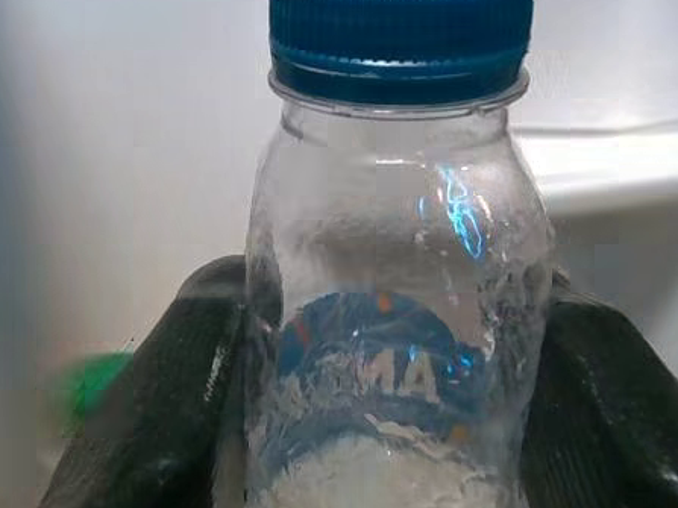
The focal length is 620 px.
In the comparison between the point at x=187, y=293 and the point at x=2, y=46, the closer to the camera is the point at x=187, y=293.
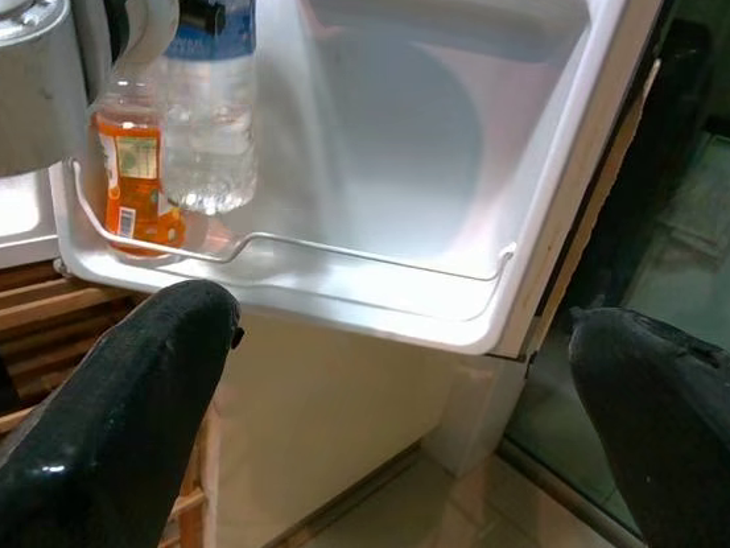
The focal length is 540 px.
In the comparison between the point at x=394, y=40 and the point at x=469, y=263, the closer to the camera is the point at x=394, y=40.
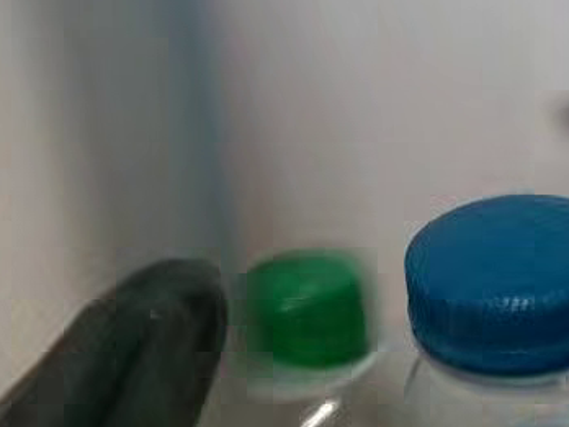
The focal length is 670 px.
In the comparison between the point at x=208, y=277 and the point at x=483, y=211, the closer to the camera is the point at x=483, y=211.
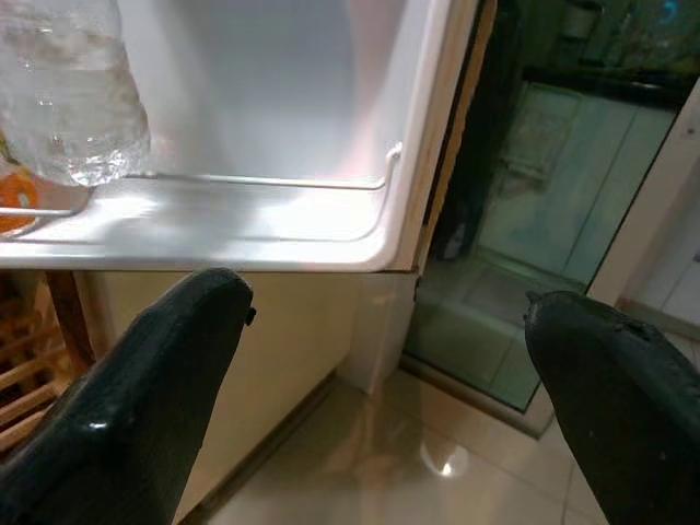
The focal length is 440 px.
In the comparison between the point at x=103, y=376 and the point at x=575, y=391, the closer to the camera is the point at x=103, y=376.
